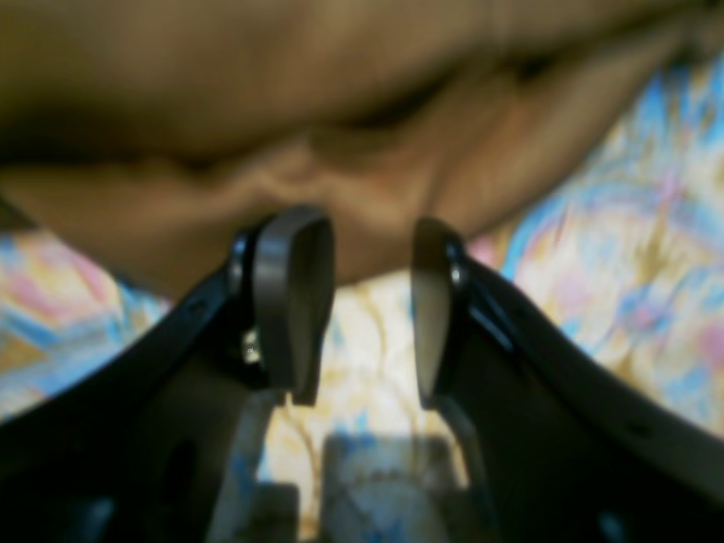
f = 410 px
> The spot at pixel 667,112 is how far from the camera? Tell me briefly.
Roughly 5.7in from the viewpoint.
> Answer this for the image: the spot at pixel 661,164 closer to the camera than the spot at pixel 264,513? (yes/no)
no
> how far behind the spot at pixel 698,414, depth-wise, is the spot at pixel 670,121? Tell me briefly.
1.3in.
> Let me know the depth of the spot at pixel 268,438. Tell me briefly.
The depth is 4.4in.
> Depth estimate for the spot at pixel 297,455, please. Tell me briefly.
Looks like 4.4in.
